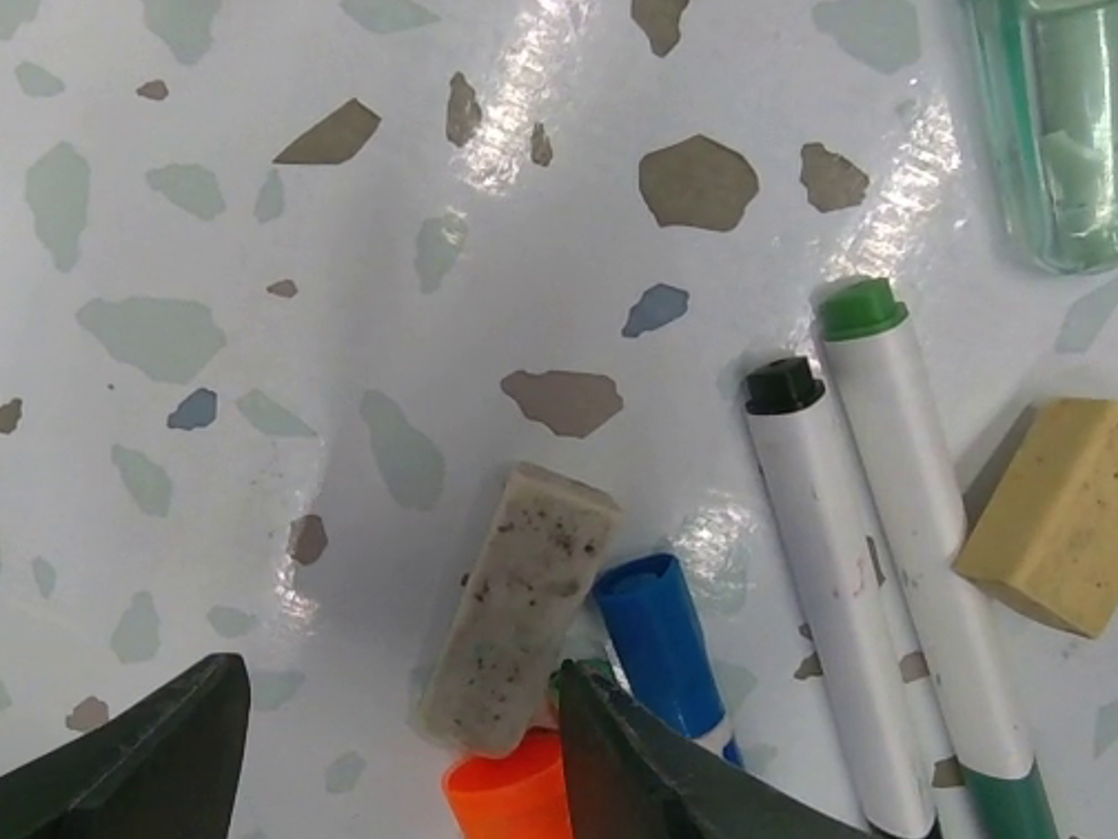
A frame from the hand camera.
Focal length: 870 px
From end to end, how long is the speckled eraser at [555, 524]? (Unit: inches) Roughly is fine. 2 inches
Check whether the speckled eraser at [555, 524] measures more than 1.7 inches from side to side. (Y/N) N
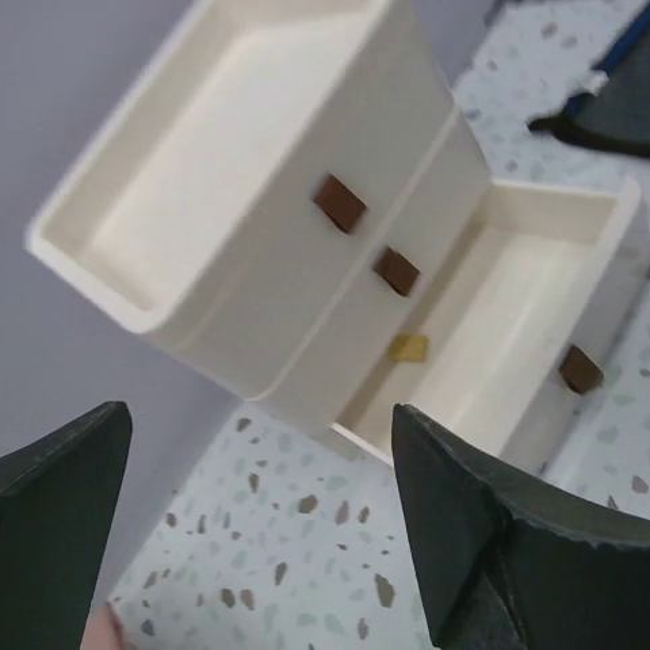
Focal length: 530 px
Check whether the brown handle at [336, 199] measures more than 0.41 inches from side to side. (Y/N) Y
